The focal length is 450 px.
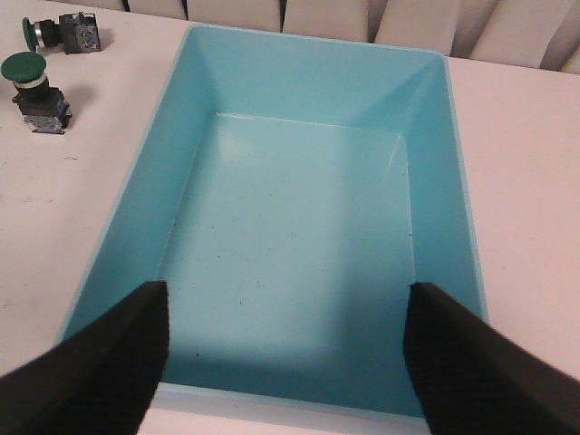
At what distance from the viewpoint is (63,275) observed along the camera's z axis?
1.216ft

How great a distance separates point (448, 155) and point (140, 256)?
0.248 m

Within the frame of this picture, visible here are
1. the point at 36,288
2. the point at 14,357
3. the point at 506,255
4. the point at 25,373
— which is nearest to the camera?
the point at 25,373

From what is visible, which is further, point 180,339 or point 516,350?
point 180,339

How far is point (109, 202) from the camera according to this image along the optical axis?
16.41 inches

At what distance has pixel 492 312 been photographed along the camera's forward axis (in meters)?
0.371

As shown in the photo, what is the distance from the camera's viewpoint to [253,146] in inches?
17.99

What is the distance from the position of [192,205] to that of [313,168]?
0.406 feet

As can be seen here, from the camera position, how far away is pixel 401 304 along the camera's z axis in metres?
0.365

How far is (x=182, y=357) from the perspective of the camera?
1.087 ft

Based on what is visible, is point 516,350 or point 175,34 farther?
point 175,34

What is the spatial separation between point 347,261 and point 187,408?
6.67 inches

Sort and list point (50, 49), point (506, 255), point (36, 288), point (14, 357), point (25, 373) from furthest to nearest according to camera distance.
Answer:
point (50, 49)
point (506, 255)
point (36, 288)
point (14, 357)
point (25, 373)

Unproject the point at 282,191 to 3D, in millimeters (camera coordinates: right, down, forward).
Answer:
(-5, -15, 425)

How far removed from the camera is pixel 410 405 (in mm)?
322

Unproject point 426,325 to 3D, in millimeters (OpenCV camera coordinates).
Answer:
(32, 27, 103)

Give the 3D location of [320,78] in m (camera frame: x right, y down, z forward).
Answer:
(0.032, -0.125, 0.435)

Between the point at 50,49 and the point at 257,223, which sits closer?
the point at 257,223

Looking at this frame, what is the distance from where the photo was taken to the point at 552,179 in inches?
18.12

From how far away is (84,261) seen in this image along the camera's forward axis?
1.246 ft

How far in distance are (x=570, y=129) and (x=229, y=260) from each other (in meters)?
0.411

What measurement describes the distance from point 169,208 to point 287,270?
11.6 cm

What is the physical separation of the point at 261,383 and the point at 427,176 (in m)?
0.219
